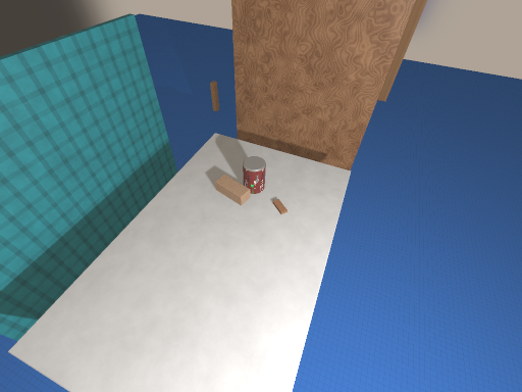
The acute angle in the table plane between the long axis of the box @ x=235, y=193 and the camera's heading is 54 deg.
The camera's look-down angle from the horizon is 48 deg.
